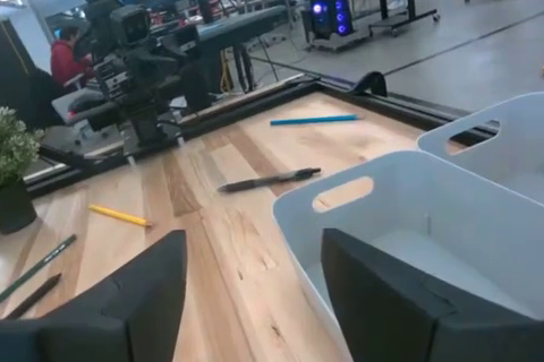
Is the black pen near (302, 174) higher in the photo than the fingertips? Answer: yes
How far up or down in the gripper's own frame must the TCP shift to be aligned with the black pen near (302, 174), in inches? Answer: 4.4 down
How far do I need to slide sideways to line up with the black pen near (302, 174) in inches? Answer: 3.9 right
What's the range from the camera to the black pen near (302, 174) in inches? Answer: 19.2
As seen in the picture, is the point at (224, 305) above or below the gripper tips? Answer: below
